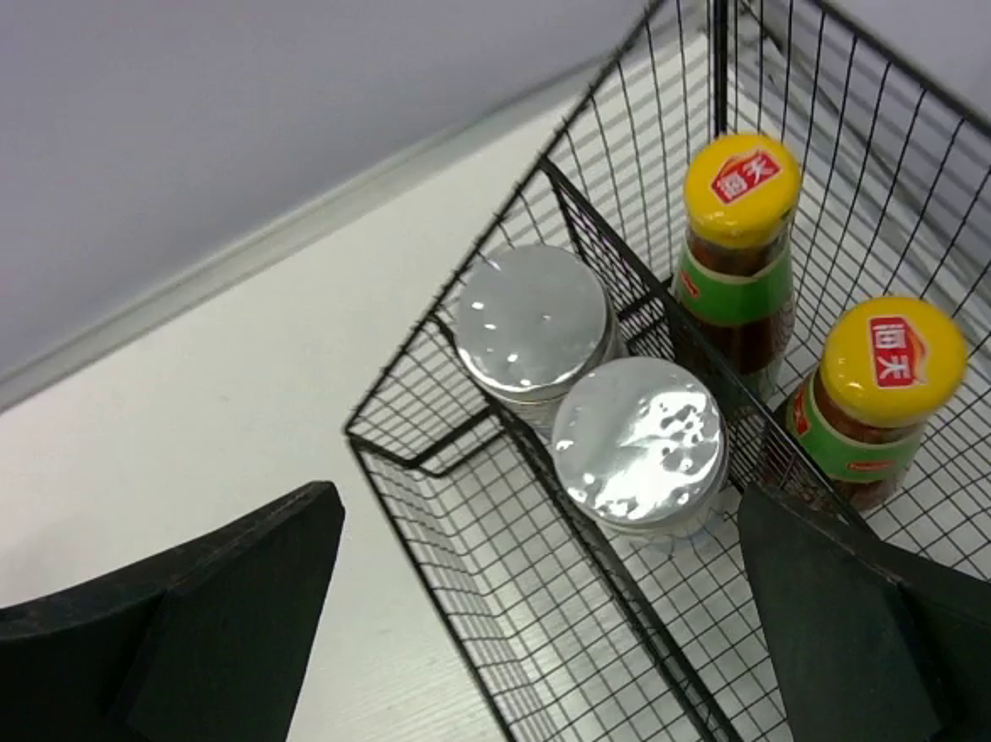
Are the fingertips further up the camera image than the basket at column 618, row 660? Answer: Yes.
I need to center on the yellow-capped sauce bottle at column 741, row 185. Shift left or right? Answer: Hmm, right.
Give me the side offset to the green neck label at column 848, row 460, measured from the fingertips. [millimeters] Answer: 94 mm to the right or so.
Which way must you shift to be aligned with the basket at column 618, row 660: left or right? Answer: Hmm, right.
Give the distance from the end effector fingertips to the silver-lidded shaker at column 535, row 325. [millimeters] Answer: Close to 99 mm.
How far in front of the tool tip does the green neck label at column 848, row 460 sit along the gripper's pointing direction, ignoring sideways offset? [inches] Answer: Looks like 1.5 in.
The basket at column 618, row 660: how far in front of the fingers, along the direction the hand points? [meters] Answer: It's 0.053 m.
